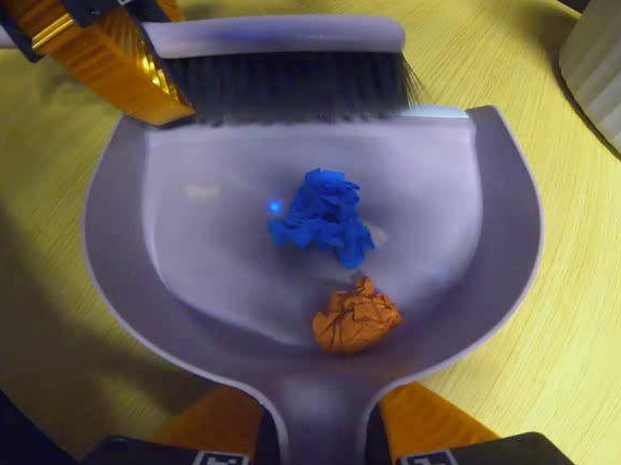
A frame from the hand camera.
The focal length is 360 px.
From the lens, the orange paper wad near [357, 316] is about 5.8 inches away.
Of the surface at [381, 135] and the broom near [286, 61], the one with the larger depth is the surface at [381, 135].
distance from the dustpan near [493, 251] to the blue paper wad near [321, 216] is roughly 3.3 inches
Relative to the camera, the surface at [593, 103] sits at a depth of 7.2 inches.
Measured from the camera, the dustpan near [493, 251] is 5.6 inches away.
